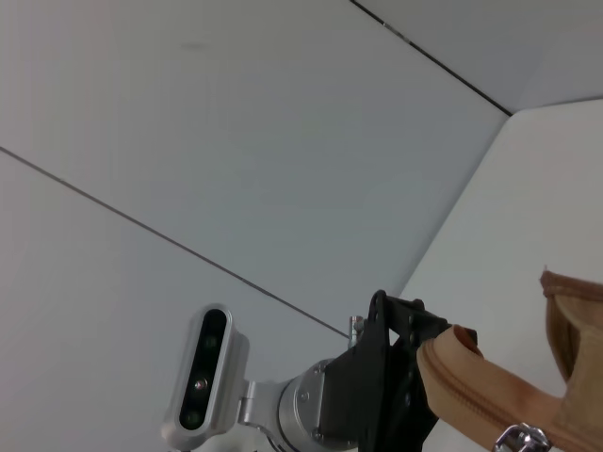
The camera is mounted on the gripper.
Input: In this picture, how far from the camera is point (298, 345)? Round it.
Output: 81 centimetres
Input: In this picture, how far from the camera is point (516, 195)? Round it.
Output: 69 centimetres
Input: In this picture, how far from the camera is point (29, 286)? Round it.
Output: 72 centimetres
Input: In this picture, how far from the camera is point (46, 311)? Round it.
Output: 73 centimetres
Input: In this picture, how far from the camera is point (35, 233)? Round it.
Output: 71 centimetres
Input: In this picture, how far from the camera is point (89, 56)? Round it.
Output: 70 centimetres
